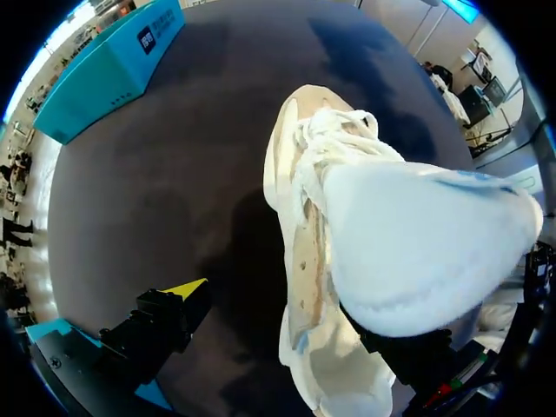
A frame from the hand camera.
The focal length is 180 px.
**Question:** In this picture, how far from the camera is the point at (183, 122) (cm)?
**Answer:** 19.1 cm

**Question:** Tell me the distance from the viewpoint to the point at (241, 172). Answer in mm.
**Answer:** 182 mm

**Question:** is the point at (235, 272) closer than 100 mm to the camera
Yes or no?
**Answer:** no

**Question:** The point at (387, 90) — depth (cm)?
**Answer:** 21.4 cm

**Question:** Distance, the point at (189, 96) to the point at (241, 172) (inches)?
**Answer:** 5.9 in

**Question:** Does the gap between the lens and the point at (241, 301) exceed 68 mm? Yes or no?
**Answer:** yes

